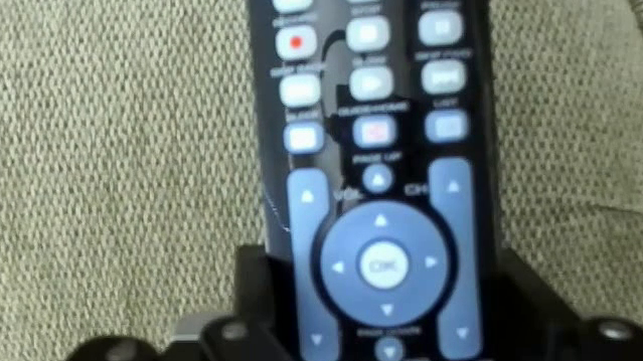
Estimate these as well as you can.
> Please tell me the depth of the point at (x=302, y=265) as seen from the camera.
15.5 centimetres
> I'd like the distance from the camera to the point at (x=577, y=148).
24.2 centimetres
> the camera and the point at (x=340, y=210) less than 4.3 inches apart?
nope
